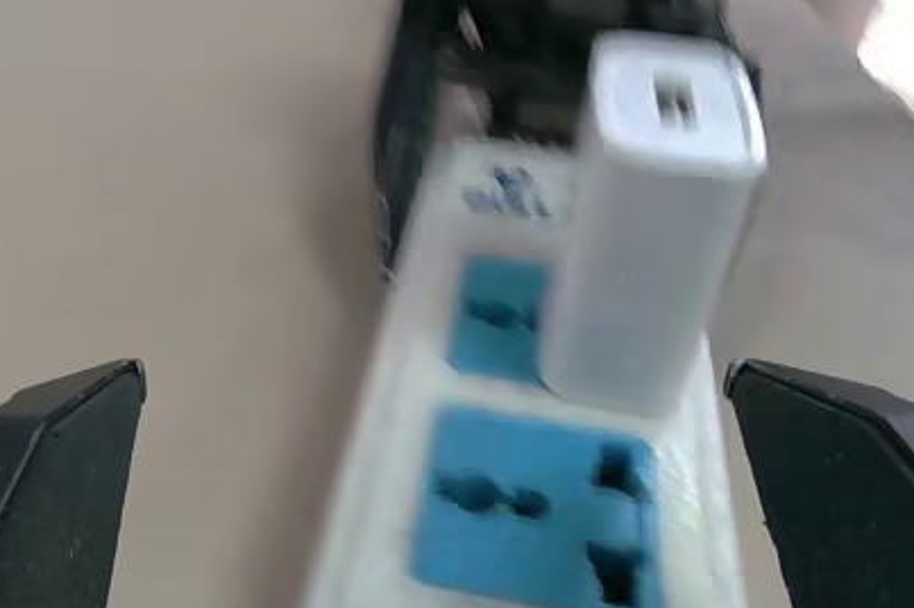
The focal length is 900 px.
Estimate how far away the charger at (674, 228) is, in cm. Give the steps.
Physical span: about 2.1 cm
Endpoints: (574, 210), (737, 240)
Span in pixels = sqrt((737 - 574)^2 + (240 - 210)^2) = 166 px
Distance = focal length * physical span / span in pixels = 900 * 2.1 / 166 = 11.4 cm
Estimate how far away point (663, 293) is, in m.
0.123
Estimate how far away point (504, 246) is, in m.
0.167
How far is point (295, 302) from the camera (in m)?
0.212
